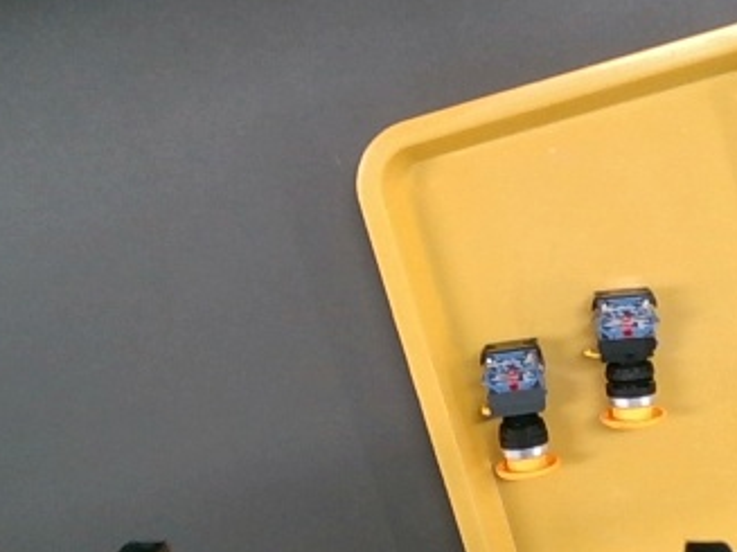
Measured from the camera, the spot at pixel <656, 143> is 49.1 cm away.
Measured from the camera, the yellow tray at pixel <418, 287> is 50.9 cm away.
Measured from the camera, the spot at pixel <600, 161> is 50.0 cm away.
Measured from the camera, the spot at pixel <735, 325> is 50.0 cm away.
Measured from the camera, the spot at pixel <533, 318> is 52.3 cm away.
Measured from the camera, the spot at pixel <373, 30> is 51.7 cm away.
